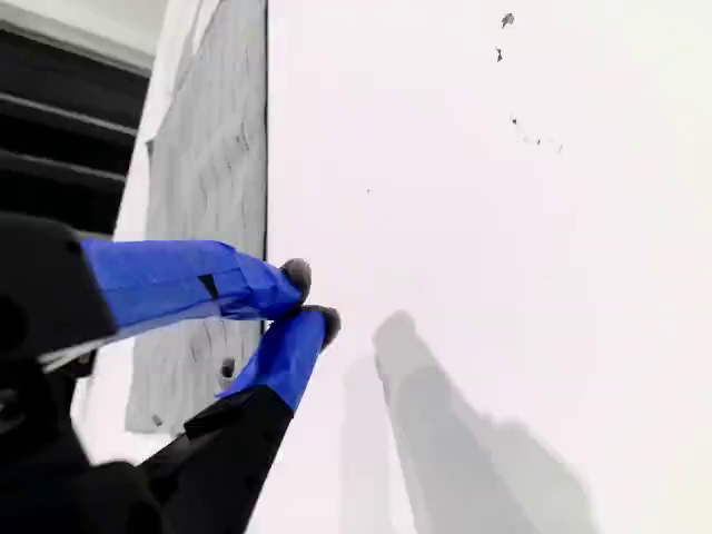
point (261, 98) or point (256, 434) nearer camera = point (256, 434)
camera-to-point (398, 26) distance = 0.181 metres
towel in frame = yep
